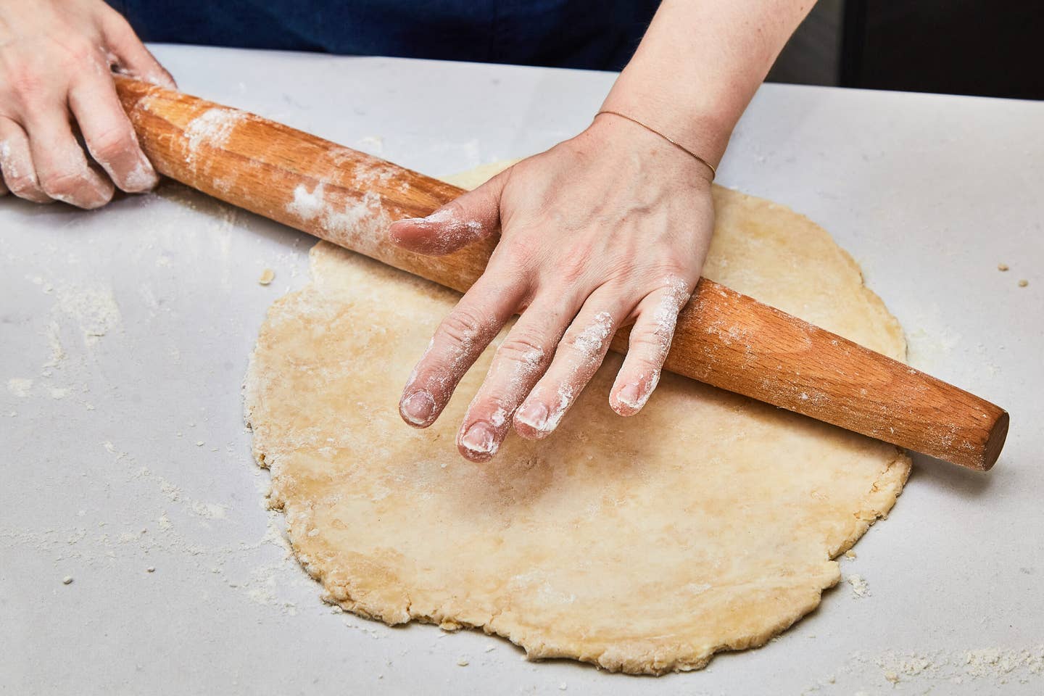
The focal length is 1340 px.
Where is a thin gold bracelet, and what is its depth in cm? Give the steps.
Pixel: (664, 137)
Opposite edges: (604, 109), (716, 169)
Span in pixels = sqrt((716 - 604)^2 + (169 - 109)^2) = 127 px
Physical span ≈ 6.1 cm
Depth = focal length * physical span / span in pixels = 1340 * 6.1 / 127 = 64.4 cm
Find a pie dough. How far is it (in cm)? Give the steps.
Pixel: (579, 493)
Opposite edges: (256, 456), (903, 482)
Span in pixels = sqrt((903 - 256)^2 + (482 - 456)^2) = 648 px
Physical span ≈ 27.7 cm
Depth = focal length * physical span / span in pixels = 1340 * 27.7 / 648 = 57.3 cm
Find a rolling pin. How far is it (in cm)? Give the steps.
Pixel: (705, 322)
Opposite edges: (122, 102), (999, 446)
Span in pixels = sqrt((999 - 122)^2 + (446 - 102)^2) = 942 px
Physical span ≈ 44.2 cm
Depth = focal length * physical span / span in pixels = 1340 * 44.2 / 942 = 62.9 cm
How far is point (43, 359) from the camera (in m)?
0.646
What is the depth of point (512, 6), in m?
0.809
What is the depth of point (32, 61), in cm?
70.7
